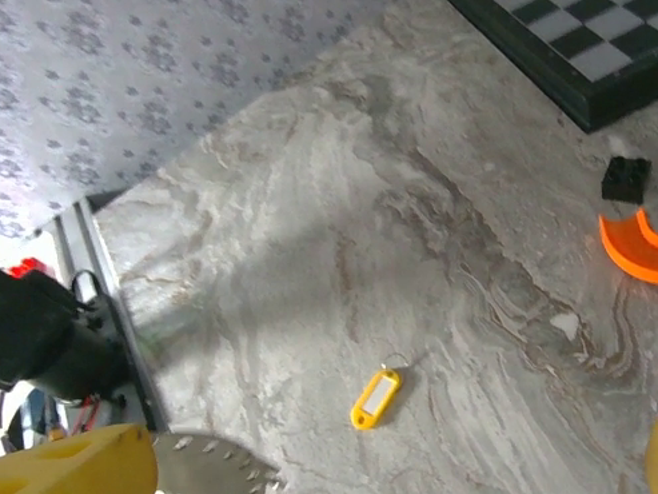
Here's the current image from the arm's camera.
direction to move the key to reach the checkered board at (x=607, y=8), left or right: right
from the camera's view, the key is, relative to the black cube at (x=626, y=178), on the left.
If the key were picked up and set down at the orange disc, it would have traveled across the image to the right.
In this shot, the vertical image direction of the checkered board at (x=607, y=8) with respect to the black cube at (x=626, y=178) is up.
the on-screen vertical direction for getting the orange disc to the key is down
